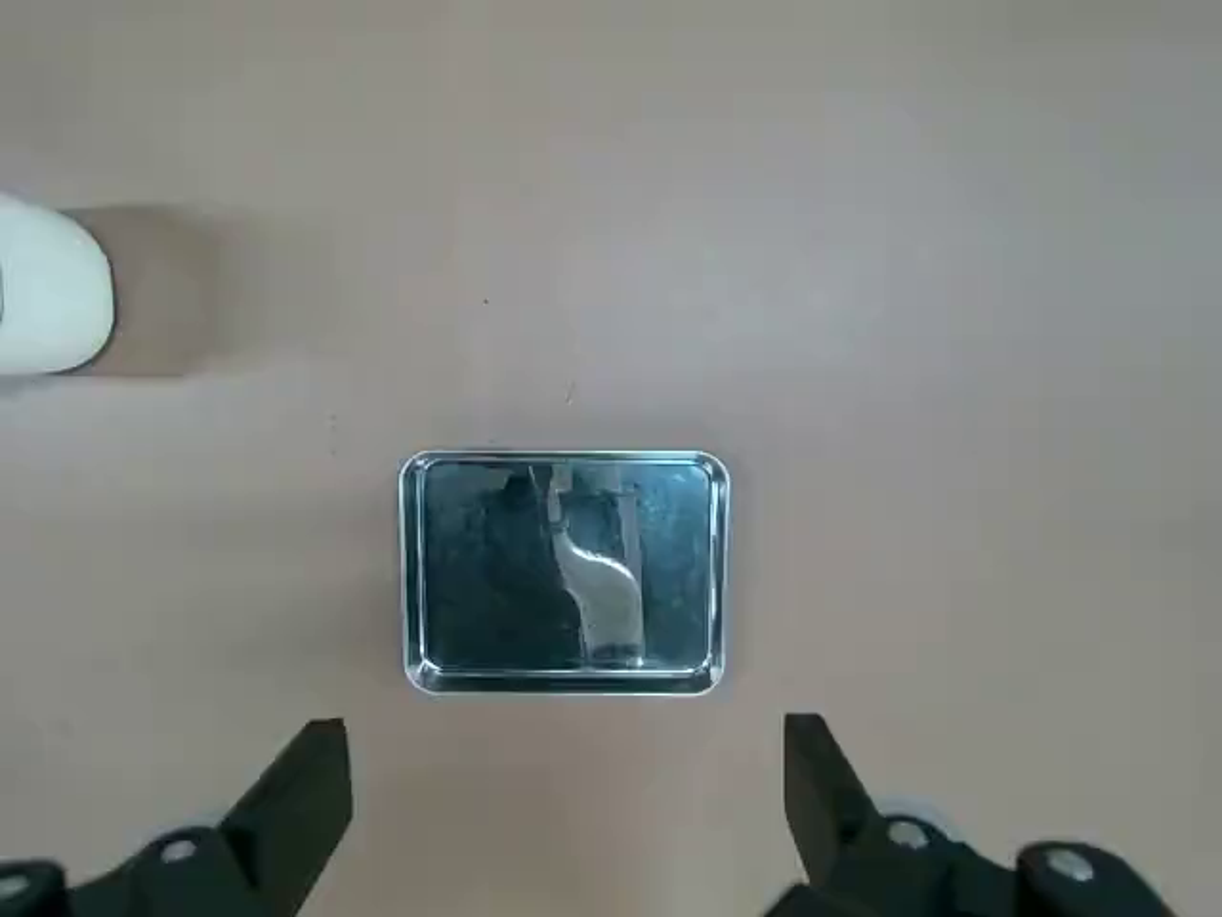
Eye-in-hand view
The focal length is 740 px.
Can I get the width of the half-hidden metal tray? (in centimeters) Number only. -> 26.6
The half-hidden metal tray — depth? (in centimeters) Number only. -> 61.6
